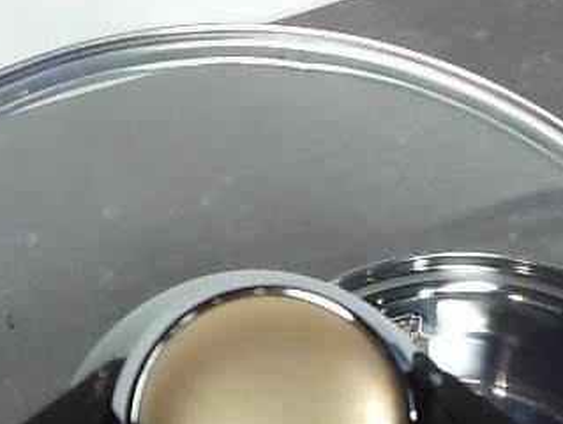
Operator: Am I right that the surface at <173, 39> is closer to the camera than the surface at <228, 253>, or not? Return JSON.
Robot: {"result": true}
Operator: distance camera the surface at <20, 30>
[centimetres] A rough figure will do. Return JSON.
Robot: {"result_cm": 74}
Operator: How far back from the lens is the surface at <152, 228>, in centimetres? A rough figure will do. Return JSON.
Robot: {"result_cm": 63}
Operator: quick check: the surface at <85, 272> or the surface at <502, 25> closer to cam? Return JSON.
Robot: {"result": "surface at <85, 272>"}
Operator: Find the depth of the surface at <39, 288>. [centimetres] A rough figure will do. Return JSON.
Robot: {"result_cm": 61}
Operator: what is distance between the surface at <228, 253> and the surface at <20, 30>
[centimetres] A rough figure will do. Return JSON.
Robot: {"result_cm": 31}
